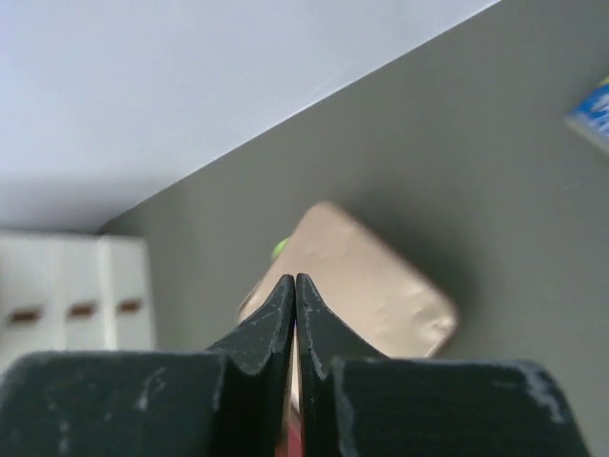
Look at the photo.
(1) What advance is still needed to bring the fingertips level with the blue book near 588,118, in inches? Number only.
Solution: 6.8
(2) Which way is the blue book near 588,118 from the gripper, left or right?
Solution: right
